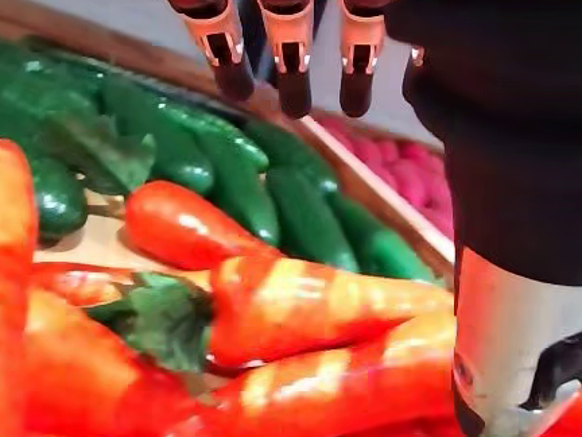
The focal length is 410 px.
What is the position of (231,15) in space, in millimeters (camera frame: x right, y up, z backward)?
(-21, 71, -145)

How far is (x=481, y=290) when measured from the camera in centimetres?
7.5

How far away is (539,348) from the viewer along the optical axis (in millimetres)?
73

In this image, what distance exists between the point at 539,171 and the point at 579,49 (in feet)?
0.057

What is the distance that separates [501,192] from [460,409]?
6.1cm

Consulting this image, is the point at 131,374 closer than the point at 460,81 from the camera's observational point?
No

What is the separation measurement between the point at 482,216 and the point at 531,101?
2.2 centimetres

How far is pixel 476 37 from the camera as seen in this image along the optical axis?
0.163ft

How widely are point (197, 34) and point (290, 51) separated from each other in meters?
0.038

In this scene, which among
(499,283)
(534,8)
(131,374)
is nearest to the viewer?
(534,8)

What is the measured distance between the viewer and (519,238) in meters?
0.064

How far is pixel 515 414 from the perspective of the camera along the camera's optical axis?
0.269 ft

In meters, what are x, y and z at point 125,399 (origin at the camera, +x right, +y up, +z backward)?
(-0.051, -0.057, -0.136)

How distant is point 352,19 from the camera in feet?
0.474

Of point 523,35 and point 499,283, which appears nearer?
point 523,35

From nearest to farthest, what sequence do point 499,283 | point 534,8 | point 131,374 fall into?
point 534,8, point 499,283, point 131,374

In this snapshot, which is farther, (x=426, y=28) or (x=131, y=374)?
(x=131, y=374)

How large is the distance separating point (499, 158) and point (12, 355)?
11.4cm

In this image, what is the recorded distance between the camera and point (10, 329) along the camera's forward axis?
10.6 cm

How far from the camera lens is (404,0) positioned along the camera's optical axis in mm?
59

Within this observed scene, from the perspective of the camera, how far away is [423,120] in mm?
66

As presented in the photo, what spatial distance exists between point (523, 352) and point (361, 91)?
13.5cm

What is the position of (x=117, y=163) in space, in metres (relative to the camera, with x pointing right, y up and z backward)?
(-0.104, 0.033, -0.260)
